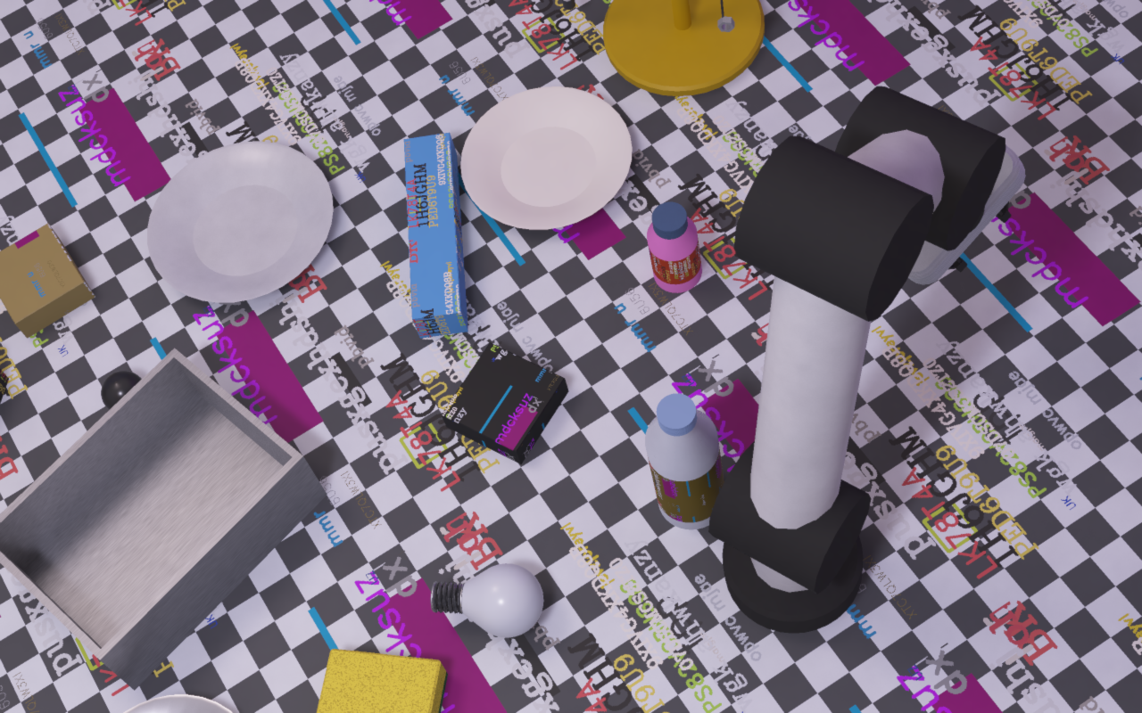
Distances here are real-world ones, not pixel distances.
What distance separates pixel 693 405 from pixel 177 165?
649 mm

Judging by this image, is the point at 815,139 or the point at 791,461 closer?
the point at 791,461

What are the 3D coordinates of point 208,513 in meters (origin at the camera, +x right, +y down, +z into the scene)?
(-0.314, 0.136, 1.525)

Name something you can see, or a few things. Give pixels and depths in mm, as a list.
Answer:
- box [40, 281]: 1634 mm
- bottle [674, 249]: 1512 mm

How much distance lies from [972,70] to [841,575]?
1.746 ft

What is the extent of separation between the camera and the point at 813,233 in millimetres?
1047

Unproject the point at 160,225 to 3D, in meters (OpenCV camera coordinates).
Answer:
(-0.387, -0.124, 1.661)

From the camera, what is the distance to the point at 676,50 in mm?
1682

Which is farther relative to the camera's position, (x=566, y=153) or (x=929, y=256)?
(x=566, y=153)

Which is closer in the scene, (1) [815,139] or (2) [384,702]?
(2) [384,702]

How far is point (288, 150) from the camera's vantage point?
167.8 centimetres

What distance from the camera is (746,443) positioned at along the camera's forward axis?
4.895 ft

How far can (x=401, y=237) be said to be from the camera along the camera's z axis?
1639mm

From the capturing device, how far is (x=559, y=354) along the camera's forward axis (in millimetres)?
1557

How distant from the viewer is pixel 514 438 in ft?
4.901

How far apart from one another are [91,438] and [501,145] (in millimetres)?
467

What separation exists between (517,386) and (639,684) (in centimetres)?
28.0

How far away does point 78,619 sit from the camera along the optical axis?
4.900 feet
